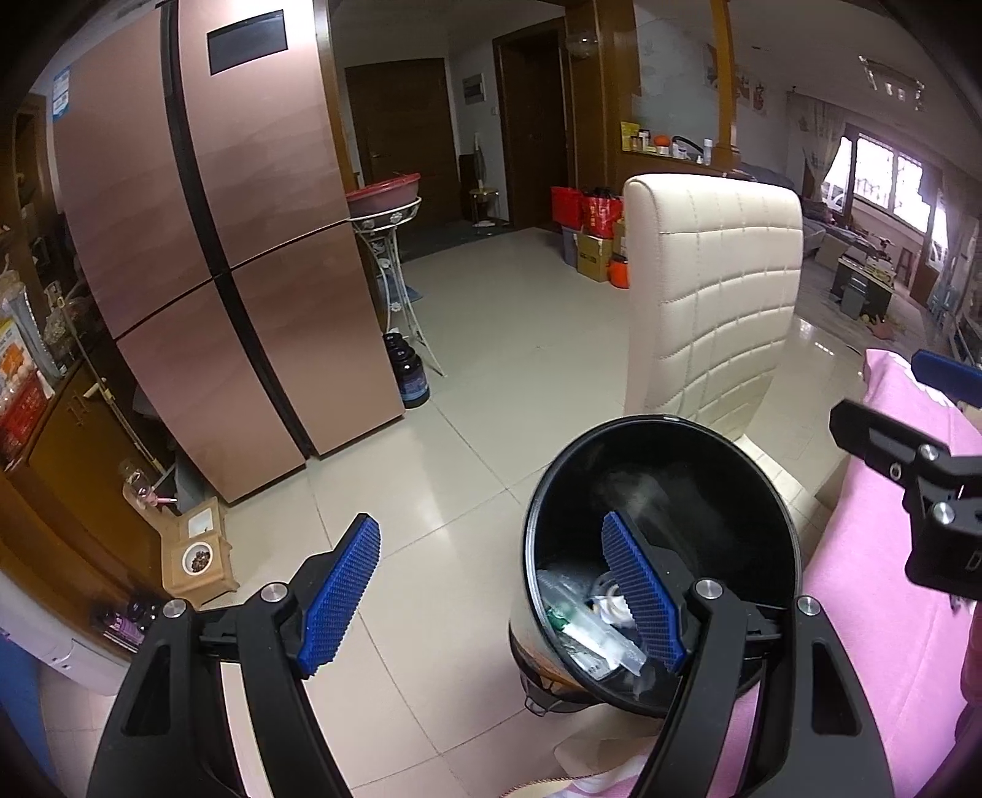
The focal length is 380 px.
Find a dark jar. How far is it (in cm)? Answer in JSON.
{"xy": [409, 375], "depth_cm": 145.9}
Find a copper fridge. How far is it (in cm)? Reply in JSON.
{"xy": [234, 246], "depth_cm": 78.2}
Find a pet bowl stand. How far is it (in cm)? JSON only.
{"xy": [197, 559], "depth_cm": 92.0}
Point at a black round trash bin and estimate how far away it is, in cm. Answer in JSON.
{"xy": [761, 491], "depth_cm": 24.5}
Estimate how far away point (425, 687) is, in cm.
75.4
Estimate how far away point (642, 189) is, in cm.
27.6
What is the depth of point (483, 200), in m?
3.325
